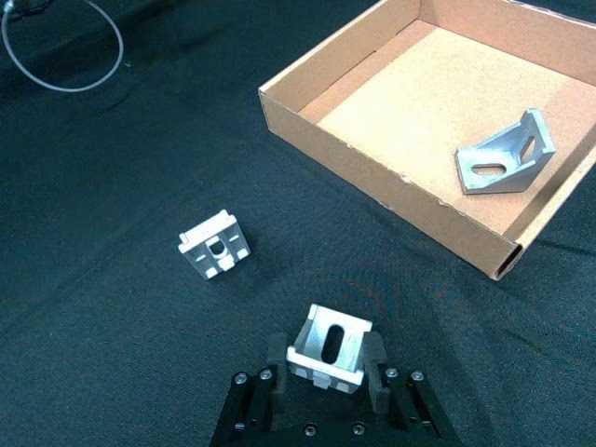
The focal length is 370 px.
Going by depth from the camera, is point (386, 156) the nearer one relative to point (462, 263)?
No.
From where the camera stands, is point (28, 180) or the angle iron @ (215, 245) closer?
The angle iron @ (215, 245) is the nearer one.
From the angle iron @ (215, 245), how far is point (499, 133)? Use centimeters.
Just about 19.8 cm.
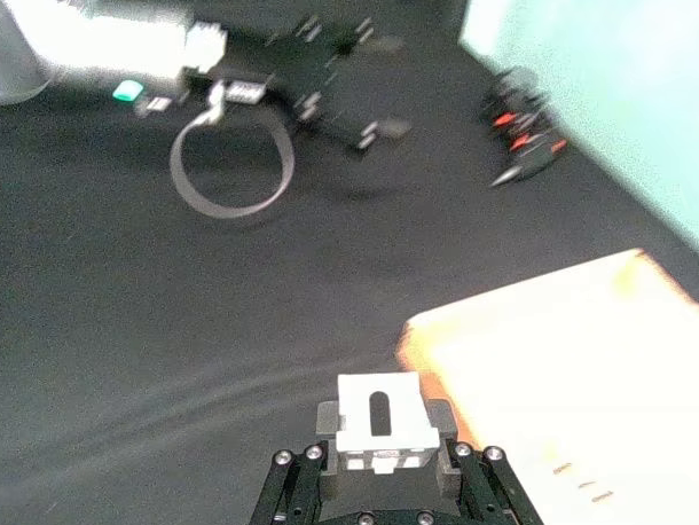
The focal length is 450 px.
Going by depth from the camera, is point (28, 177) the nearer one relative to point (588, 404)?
No.
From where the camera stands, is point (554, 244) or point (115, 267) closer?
Point (115, 267) is the nearer one.
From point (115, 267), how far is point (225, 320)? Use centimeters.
Just about 9.1 cm.
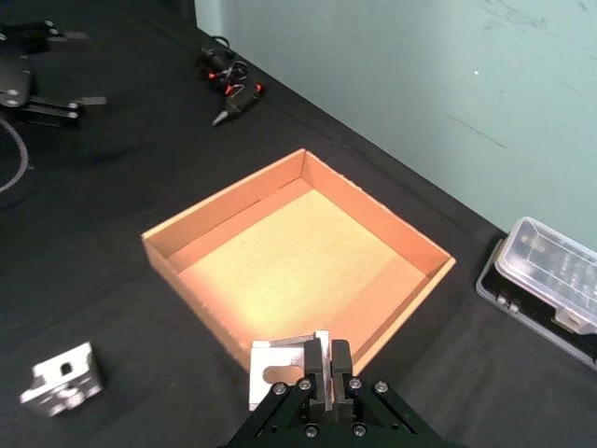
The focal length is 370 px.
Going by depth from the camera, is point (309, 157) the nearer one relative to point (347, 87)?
Yes.
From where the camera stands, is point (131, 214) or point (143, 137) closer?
Point (131, 214) is the nearer one.
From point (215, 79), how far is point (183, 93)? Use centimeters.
Just about 5.0 cm.
